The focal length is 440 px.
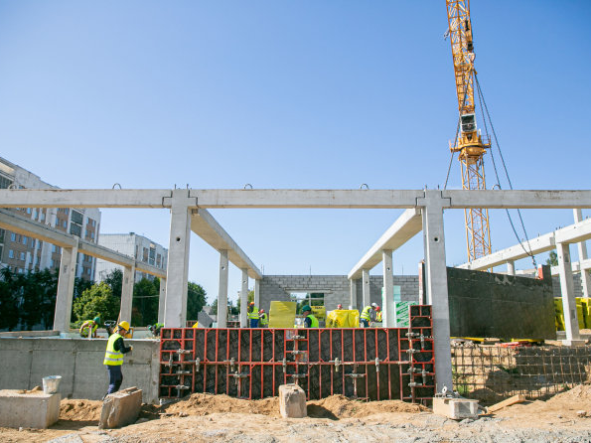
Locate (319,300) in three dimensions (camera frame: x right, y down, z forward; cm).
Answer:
(163, 538, 3013)

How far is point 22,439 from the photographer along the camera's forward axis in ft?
23.5

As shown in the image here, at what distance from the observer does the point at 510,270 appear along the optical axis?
64.8 ft

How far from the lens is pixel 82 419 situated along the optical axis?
8.57 metres

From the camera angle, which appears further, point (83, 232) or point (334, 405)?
point (83, 232)

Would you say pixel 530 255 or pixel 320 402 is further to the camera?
pixel 530 255

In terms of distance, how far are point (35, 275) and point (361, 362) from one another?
41.6m

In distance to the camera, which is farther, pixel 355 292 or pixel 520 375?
pixel 355 292

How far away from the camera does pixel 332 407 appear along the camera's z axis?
29.1 feet

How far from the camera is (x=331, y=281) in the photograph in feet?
91.5

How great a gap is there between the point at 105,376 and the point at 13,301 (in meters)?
35.7

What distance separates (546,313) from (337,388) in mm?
10715

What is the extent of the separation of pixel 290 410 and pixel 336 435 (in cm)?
135

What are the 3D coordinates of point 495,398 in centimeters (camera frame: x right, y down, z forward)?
(465, 413, 1024)

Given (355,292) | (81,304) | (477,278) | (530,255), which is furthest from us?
(81,304)

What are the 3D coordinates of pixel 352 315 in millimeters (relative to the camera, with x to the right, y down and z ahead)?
(1973, 3267, 15378)

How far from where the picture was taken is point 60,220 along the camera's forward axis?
55345 millimetres

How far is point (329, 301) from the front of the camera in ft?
91.5

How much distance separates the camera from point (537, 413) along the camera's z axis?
8625 mm

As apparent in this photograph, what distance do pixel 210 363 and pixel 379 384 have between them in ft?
12.2

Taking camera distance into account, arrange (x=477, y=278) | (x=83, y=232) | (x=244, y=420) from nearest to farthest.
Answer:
(x=244, y=420) < (x=477, y=278) < (x=83, y=232)

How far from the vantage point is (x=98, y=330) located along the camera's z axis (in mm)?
24710

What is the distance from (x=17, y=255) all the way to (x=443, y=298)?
49369 millimetres
